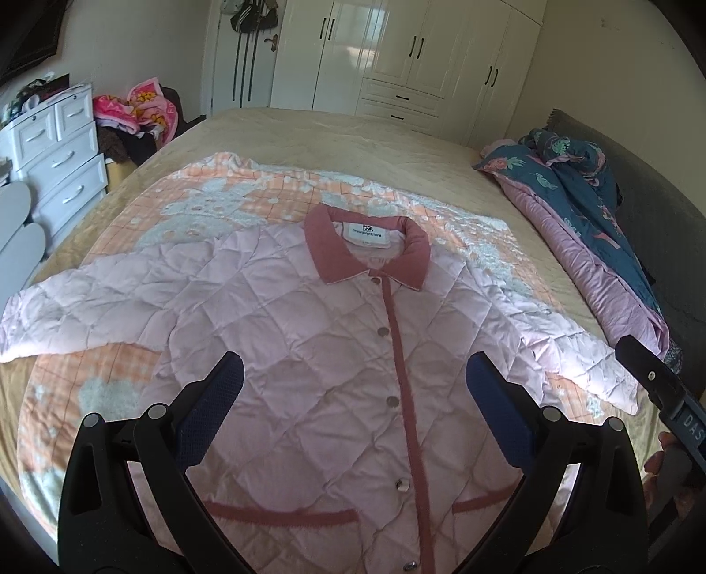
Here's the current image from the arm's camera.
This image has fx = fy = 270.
Prompt: which of the quilted jacket at (309,344) and pixel (280,502) does the camera see from farther away
Response: quilted jacket at (309,344)

Prompt: which of pixel (427,227) and pixel (153,378) does the camera see from farther away
Response: pixel (427,227)

Prompt: which of pixel (227,236) and pixel (377,143) does the camera see from farther away
Response: pixel (377,143)

Prompt: which of pixel (238,457) and pixel (301,348) does the camera see from farther away
Response: pixel (301,348)

Prompt: Could you work out the distance between pixel (377,143) and the quilted jacket at (309,344)? (in cm) Just the number.
Response: 104.9

Prompt: how far is pixel (427,227) from pixel (238,457) in real life
(in cm) Just the number.
Response: 59.6

Prompt: How far is pixel (153,378) away from pixel (280,502)? (in cm) Just the number.
Response: 19.1

